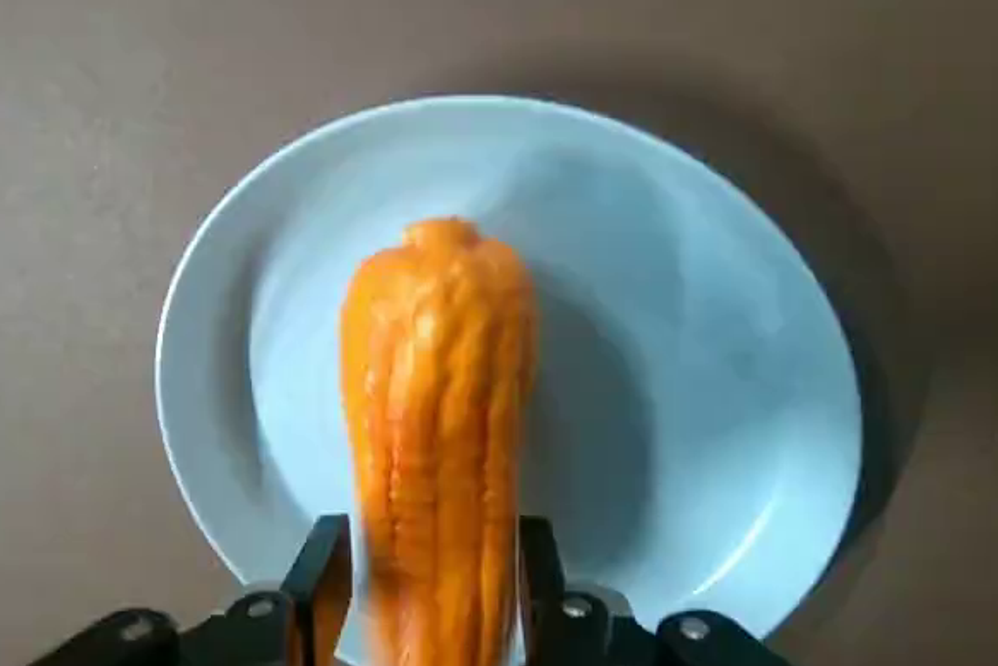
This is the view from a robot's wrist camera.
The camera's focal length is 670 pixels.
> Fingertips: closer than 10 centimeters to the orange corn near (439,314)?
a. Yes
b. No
a
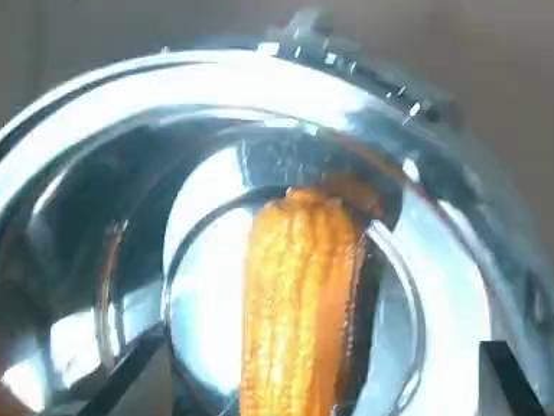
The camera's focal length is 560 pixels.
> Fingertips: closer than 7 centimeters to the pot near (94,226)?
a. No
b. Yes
a
